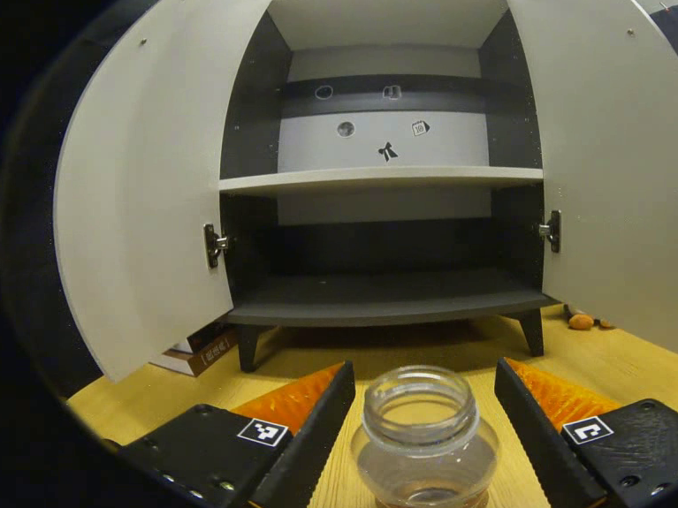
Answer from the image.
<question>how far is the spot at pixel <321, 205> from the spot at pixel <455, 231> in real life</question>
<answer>28.7 centimeters</answer>
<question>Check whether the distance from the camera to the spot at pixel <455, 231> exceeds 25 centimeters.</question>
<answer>Yes</answer>
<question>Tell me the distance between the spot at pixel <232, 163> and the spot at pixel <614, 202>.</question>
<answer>49.7 centimeters</answer>
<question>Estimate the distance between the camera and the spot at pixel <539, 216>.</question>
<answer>31.4 centimeters</answer>
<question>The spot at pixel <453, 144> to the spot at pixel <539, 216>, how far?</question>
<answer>30.5 centimeters</answer>
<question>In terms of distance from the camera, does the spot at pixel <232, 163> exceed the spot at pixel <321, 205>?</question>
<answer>No</answer>
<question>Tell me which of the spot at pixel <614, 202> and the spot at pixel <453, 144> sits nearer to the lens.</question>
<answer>The spot at pixel <614, 202></answer>
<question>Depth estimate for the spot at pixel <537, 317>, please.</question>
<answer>33.4 centimeters</answer>
